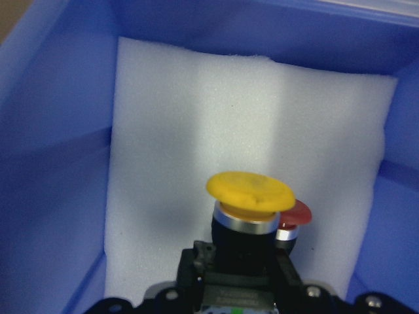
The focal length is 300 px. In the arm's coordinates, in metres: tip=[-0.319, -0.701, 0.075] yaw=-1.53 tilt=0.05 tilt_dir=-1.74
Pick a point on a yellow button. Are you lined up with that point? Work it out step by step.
Yellow button: at (250, 192)
Where the gripper would land: (233, 266)
Gap right in the picture ≈ 0.007 m
Gap up in the picture ≈ 0.042 m
Picture right, in the arm's axes = (cos(yaw), sin(yaw)) = (cos(-1.53), sin(-1.53)) = (0.041, -0.999)
Picture up, in the arm's axes = (-sin(yaw), cos(yaw)) = (0.999, 0.041)
Move = gap right * picture right + gap up * picture up = 0.007 * (0.041, -0.999) + 0.042 * (0.999, 0.041) = (0.042, -0.005) m
Target = tip + move = (-0.319, -0.701) + (0.042, -0.005) = (-0.277, -0.706) m
Length of the move = sqrt(0.042^2 + (-0.005)^2) = 0.042 m
Lined up (within 0.02 m)? 0.042 >= 0.02, so no
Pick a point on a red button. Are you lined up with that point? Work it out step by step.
Red button: at (296, 215)
Where the gripper would land: (233, 266)
Gap right in the picture ≈ 0.039 m
Gap up in the picture ≈ 0.020 m
Picture right, in the arm's axes = (cos(yaw), sin(yaw)) = (cos(-1.53), sin(-1.53)) = (0.041, -0.999)
Picture up, in the arm's axes = (-sin(yaw), cos(yaw)) = (0.999, 0.041)
Move = gap right * picture right + gap up * picture up = 0.039 * (0.041, -0.999) + 0.020 * (0.999, 0.041) = (0.022, -0.038) m
Target = tip + move = (-0.319, -0.701) + (0.022, -0.038) = (-0.297, -0.739) m
Length of the move = sqrt(0.022^2 + (-0.038)^2) = 0.044 m
Lined up (within 0.02 m)? 0.044 >= 0.02, so no
